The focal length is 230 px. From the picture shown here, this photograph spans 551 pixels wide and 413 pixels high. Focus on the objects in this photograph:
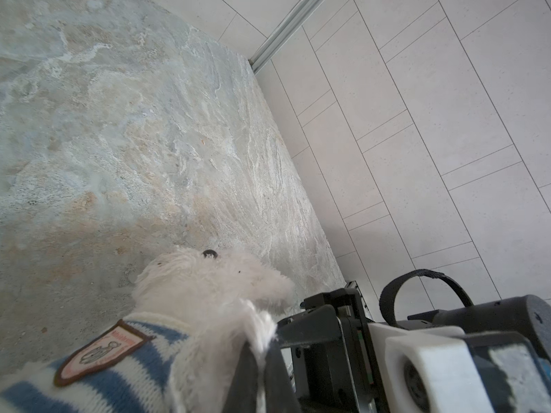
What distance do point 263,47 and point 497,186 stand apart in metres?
0.708

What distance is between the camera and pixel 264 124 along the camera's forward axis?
65.1cm

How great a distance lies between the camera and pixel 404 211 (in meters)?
0.643

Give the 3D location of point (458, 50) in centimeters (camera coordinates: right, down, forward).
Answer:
(40.0, -31.9, 55.8)

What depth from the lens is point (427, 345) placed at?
0.313ft

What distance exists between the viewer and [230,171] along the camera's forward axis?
44.9 centimetres

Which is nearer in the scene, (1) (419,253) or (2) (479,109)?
(2) (479,109)

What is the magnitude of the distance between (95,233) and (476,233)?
2.458 ft

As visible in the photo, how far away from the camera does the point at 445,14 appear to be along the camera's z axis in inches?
22.12

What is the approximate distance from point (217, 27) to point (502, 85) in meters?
0.664

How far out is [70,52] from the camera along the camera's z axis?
0.288 meters

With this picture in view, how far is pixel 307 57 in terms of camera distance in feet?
2.354

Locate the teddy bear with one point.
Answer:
(213,282)

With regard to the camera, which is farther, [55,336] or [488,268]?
[488,268]

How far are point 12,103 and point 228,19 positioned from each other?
555 millimetres

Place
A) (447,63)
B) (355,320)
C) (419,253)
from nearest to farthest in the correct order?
1. (355,320)
2. (447,63)
3. (419,253)

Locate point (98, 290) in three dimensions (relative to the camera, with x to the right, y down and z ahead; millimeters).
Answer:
(-175, 77, 212)

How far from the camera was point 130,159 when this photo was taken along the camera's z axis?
0.965 ft
